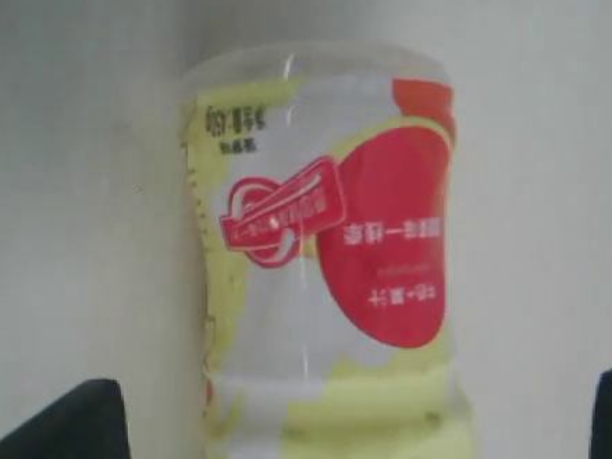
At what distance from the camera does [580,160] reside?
0.261 meters

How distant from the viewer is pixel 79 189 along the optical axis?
0.169 meters

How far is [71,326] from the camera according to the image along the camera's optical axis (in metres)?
0.166

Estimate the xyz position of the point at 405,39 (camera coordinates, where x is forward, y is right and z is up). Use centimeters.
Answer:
(22.3, 3.3, 6.2)

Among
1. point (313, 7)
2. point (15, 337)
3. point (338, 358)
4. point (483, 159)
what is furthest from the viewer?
point (483, 159)

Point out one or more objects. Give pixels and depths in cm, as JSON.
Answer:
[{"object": "bottle", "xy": [333, 345], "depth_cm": 13.6}]

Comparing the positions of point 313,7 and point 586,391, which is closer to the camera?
point 586,391

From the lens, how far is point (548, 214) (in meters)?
0.250

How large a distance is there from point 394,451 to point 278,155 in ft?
0.208

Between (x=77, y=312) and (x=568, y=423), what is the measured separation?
0.580 feet

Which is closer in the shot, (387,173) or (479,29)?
(387,173)

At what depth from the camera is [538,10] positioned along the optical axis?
0.256m

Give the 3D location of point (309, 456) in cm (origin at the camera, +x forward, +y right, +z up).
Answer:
(13.4, 0.1, -4.4)

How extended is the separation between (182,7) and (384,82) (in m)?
0.072

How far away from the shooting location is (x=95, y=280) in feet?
0.555

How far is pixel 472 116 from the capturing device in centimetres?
23.5

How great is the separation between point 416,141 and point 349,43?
7.8 centimetres

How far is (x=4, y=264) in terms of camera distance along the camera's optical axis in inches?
6.31
